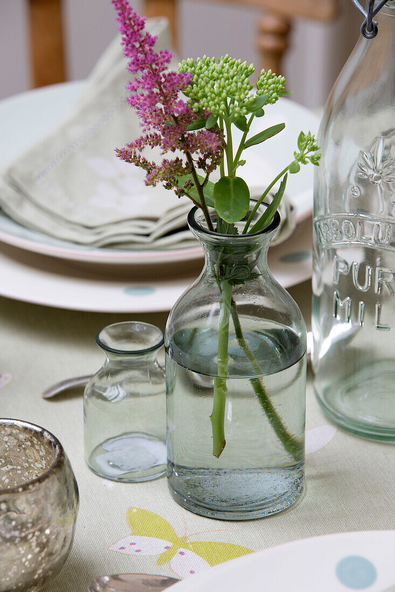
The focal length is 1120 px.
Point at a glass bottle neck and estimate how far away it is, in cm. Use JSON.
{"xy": [234, 258], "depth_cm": 52.0}
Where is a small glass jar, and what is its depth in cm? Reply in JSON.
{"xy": [127, 406], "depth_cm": 58.5}
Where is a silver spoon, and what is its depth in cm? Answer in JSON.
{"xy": [86, 378], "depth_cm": 65.4}
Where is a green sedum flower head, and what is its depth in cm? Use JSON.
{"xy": [219, 85], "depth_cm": 47.0}
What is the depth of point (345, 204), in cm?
60.0
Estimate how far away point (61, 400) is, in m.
0.644
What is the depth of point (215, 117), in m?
0.478
